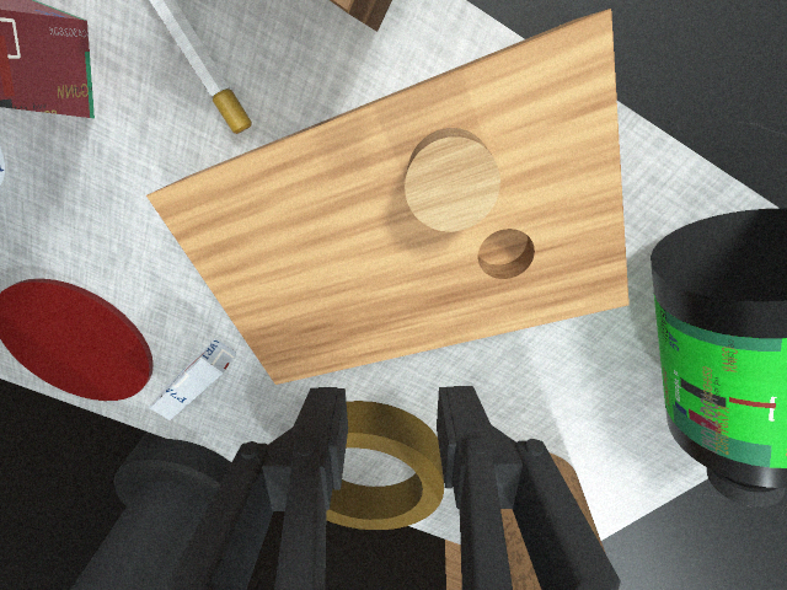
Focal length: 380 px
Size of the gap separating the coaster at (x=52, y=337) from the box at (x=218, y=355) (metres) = 0.01 meters
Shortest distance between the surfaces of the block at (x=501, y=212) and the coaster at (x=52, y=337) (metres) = 0.08 meters
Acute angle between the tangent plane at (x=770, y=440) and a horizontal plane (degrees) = 21°
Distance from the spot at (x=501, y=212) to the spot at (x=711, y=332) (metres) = 0.08 meters
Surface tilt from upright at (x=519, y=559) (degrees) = 0°
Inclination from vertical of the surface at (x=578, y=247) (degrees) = 90°
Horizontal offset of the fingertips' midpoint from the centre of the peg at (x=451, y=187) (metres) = 0.07 meters
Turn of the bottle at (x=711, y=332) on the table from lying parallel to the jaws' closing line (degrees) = 67°
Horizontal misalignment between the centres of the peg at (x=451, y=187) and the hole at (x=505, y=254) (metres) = 0.04 meters
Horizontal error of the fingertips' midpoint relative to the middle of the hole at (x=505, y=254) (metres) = 0.06 meters
